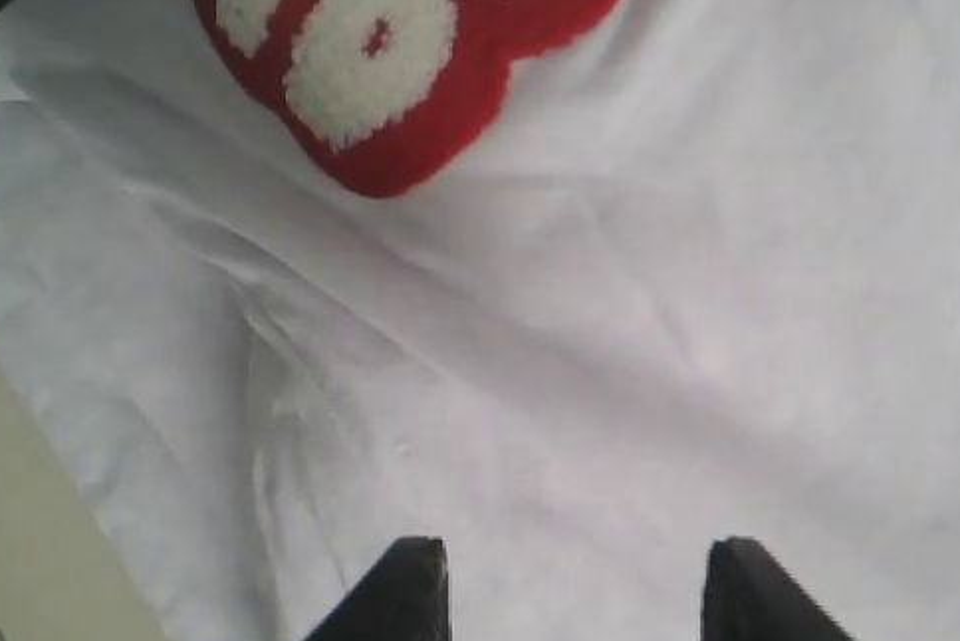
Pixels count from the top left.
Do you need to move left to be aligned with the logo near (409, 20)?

yep

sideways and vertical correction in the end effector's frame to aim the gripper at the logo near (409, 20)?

1.1 inches left and 2.5 inches up

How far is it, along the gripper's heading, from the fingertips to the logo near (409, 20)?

3.6 inches

